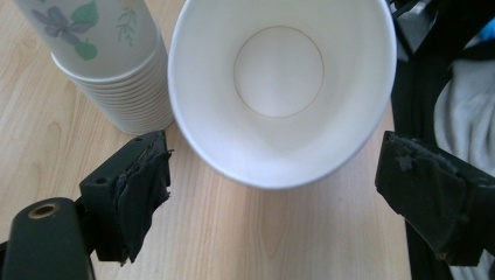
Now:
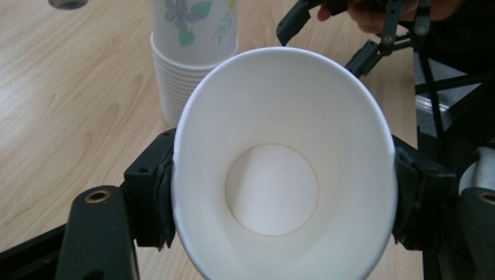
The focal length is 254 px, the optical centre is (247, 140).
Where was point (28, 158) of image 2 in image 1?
out of view
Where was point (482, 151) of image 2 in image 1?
[456, 66]
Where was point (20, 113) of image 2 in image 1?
out of view
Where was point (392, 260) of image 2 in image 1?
[374, 209]
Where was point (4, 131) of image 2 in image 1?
out of view
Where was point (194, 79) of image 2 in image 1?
[120, 89]
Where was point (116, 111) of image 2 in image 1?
[58, 130]
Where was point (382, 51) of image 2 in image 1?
moved
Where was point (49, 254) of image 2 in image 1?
on the gripper
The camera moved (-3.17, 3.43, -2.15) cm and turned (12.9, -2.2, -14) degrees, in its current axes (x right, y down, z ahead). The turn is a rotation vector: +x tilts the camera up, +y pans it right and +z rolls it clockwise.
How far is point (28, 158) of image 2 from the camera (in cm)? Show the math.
Same point in image 1: out of view, so can't triangulate
Depth by eye ~ 23.2 cm
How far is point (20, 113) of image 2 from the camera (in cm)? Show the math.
Same point in image 1: out of view, so can't triangulate
Depth by eye ~ 25.4 cm
